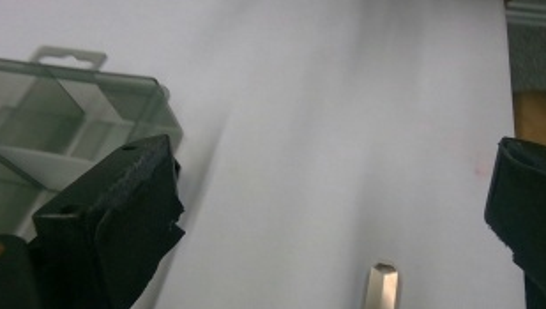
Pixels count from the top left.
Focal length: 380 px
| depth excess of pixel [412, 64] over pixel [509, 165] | 142 mm |
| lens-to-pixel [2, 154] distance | 181 mm |
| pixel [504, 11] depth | 238 mm |
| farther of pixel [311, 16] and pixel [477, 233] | pixel [311, 16] |
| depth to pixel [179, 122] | 226 mm |
